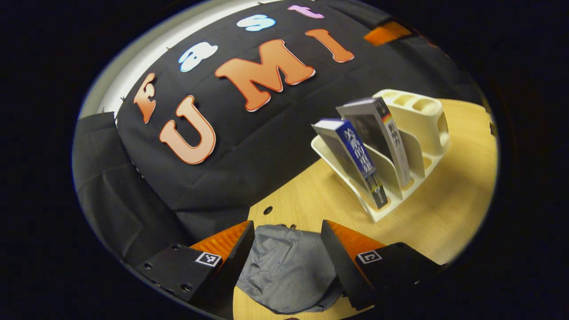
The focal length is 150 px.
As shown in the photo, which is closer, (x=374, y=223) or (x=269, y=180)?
(x=374, y=223)

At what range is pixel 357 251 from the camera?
7.3 centimetres

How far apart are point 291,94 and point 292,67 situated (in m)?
0.15

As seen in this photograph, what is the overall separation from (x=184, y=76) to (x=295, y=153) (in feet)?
2.45

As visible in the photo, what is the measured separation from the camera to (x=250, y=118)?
1.945 ft

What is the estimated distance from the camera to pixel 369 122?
0.25 metres

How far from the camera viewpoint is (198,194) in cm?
69.9

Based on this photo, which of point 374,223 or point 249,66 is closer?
point 374,223

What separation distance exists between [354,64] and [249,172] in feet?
2.93

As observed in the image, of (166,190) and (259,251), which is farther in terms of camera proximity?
(166,190)

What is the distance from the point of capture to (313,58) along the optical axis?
1.609 ft

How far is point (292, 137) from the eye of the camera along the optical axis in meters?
0.66

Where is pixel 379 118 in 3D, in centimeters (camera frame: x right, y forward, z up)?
(17.8, 20.7, 9.3)

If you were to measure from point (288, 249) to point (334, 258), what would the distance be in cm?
27.3

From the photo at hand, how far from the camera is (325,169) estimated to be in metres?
0.60

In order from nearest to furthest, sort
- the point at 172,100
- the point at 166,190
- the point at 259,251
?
the point at 259,251
the point at 172,100
the point at 166,190

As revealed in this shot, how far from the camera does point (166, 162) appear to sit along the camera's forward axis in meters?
0.60

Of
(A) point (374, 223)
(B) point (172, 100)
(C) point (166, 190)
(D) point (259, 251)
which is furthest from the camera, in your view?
(C) point (166, 190)

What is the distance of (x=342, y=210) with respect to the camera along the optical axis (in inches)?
13.65

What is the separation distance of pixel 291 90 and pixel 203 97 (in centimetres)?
41.0

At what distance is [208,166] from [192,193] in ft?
0.79

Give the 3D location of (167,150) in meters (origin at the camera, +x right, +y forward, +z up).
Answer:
(-0.626, 0.577, 0.078)

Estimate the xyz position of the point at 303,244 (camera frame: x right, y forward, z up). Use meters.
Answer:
(0.051, 0.301, -0.233)
